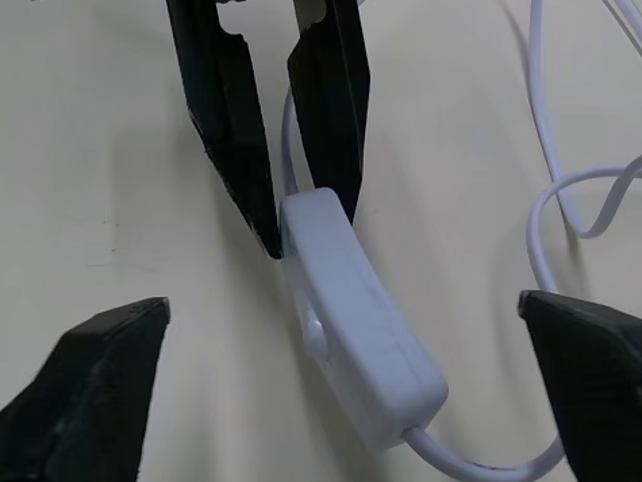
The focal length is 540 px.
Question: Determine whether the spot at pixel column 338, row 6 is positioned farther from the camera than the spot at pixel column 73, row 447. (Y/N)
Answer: Y

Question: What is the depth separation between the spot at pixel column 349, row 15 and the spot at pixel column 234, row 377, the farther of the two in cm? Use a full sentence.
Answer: The spot at pixel column 234, row 377 is farther from the camera than the spot at pixel column 349, row 15 by 3.7 centimetres.

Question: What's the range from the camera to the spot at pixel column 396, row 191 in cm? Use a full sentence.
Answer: The camera sees the spot at pixel column 396, row 191 at a depth of 22.5 centimetres.

